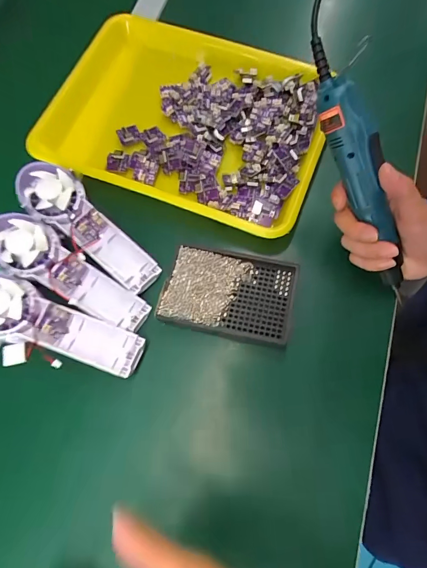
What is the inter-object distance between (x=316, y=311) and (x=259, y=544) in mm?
311

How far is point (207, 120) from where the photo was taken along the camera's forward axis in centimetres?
42.6

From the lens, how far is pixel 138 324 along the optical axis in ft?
1.224

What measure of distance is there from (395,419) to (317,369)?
117mm

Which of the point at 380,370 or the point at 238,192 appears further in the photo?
the point at 380,370

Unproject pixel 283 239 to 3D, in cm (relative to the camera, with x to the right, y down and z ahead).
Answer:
(7.8, -4.9, 38.6)

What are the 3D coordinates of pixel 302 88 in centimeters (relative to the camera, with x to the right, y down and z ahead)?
(11.1, -24.4, 44.1)

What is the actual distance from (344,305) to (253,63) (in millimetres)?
342

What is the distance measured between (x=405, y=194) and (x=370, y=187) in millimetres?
30

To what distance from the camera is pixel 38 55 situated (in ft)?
3.176

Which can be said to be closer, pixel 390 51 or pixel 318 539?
pixel 318 539

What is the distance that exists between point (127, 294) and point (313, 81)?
0.344 m

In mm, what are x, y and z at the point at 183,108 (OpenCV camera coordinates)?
(-37, -222, 454)

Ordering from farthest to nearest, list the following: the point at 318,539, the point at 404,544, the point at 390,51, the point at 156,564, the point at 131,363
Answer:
the point at 390,51, the point at 318,539, the point at 404,544, the point at 131,363, the point at 156,564

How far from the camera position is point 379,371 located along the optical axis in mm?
470

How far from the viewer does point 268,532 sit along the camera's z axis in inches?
17.58

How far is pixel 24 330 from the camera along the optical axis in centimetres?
36.1

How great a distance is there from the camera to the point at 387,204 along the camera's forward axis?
1.050 feet

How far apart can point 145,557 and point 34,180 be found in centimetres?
36.9

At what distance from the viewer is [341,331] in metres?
0.475

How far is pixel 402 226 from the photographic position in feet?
1.072

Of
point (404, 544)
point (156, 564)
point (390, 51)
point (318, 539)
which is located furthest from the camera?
point (390, 51)

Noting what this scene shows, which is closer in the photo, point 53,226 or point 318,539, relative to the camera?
point 53,226
